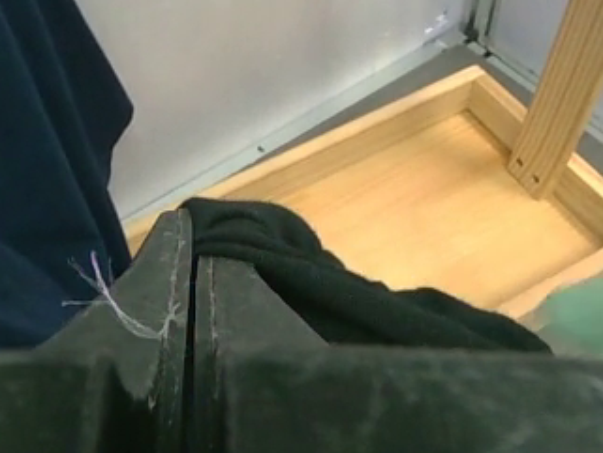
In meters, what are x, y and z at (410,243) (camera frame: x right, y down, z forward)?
(0.097, 0.014, 0.693)

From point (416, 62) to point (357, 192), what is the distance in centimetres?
21.7

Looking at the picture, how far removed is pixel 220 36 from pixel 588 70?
30.1 centimetres

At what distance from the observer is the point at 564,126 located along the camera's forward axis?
2.076 feet

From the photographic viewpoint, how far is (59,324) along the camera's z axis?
1.171 feet

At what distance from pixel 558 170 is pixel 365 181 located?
0.563 ft

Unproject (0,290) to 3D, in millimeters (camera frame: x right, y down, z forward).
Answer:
(-137, 30, 326)

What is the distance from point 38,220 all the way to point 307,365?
15.25 inches

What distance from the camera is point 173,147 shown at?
712mm

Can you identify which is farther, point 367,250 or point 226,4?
point 367,250

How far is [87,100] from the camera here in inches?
20.43

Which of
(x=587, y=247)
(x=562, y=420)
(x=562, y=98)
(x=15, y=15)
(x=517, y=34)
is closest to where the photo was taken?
(x=562, y=420)

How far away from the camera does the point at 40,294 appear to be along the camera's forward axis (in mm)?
364

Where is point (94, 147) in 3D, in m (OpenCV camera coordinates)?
(-0.158, -0.060, 0.546)

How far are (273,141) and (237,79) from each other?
10.4 cm

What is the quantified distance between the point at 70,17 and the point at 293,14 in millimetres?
270

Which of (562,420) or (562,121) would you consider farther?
(562,121)

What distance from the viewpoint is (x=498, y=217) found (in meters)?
0.708

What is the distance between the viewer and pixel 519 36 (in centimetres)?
86.0

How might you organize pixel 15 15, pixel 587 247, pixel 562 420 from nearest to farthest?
pixel 562 420
pixel 15 15
pixel 587 247

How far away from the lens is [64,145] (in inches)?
17.00

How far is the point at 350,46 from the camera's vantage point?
2.574ft

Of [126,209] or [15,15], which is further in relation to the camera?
[126,209]
